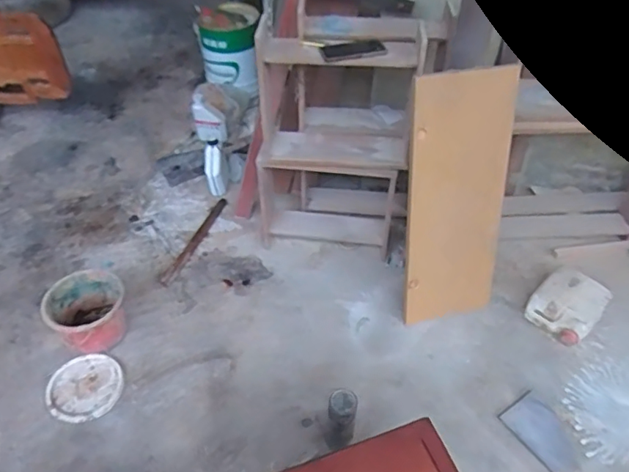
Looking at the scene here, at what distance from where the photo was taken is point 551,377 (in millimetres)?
1474

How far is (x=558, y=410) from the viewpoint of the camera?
140.4 cm

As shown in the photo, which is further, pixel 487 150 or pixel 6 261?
pixel 6 261

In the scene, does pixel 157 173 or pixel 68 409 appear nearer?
pixel 68 409

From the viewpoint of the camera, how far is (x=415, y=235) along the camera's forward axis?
1455 mm

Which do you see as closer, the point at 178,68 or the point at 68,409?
the point at 68,409

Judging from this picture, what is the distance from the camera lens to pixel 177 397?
1410mm

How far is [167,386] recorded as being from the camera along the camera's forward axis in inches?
56.99

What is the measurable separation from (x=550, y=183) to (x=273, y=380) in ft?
4.036

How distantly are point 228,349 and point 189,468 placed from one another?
33.7 cm

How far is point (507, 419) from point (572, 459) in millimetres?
171

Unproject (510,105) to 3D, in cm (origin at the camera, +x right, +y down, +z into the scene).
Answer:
(48.1, -32.1, 130.5)

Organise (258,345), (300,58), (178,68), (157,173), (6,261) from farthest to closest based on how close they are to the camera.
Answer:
(178,68) > (157,173) > (6,261) > (258,345) > (300,58)

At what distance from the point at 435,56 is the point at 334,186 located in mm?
635

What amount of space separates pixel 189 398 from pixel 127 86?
4.760 feet

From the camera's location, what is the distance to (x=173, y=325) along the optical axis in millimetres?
1576

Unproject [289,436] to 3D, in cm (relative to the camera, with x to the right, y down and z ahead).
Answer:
(-6.3, 51.4, 136.5)

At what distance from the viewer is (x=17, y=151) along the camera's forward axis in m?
2.138

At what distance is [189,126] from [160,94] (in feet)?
0.995

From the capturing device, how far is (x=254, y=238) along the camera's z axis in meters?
1.825

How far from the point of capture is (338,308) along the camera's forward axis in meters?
1.628

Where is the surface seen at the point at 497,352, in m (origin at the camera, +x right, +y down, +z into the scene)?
(0.526, 0.336, 1.530)

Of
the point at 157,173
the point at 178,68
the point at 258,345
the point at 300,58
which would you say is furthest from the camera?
the point at 178,68
